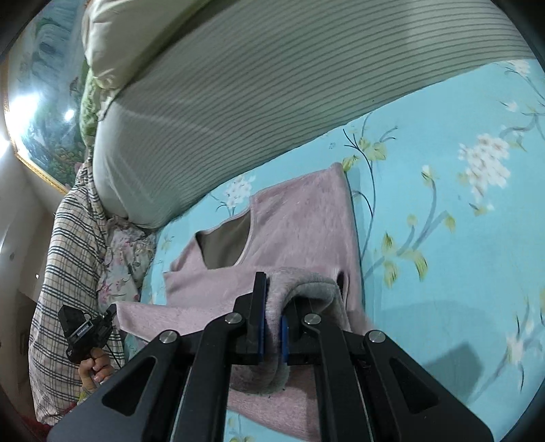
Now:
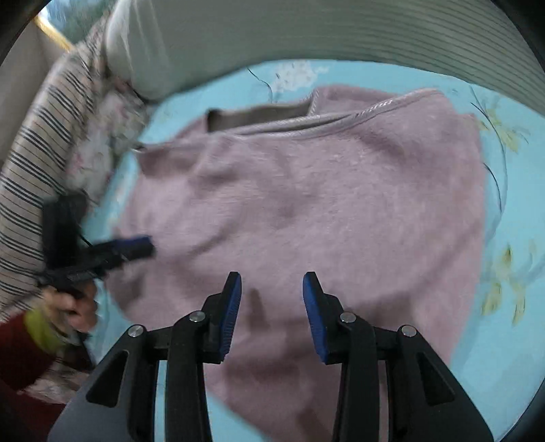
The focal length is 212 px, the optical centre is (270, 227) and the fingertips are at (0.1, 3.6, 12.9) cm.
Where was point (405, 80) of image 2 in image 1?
[301, 159]
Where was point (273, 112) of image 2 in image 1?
[234, 222]
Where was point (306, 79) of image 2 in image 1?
[245, 190]
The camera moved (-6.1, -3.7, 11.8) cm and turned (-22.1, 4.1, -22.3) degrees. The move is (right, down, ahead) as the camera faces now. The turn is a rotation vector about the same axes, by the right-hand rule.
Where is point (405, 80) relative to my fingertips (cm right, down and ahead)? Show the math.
Same point in image 1: (301, 159)
Lens distortion: too large to triangulate
Depth by eye ≈ 15.3 cm
Right of the camera ≈ 14.9 cm
Down from the camera ≈ -16.2 cm
From the fingertips = (right, down, depth) - fingertips = (14.9, -16.2, 15.3) - (0.1, 3.6, 12.9) = (14.8, -19.8, 2.4) cm
Between the fingers? no
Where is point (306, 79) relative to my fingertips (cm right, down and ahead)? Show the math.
Same point in image 1: (245, 190)
Lens distortion: too large to triangulate
Depth by eye ≈ 22.1 cm
Right of the camera ≈ 4.7 cm
Down from the camera ≈ -19.1 cm
From the fingertips = (right, down, depth) - fingertips = (4.7, -19.1, 22.1) - (0.1, 3.6, 12.9) = (4.6, -22.7, 9.2) cm
Between the fingers? no
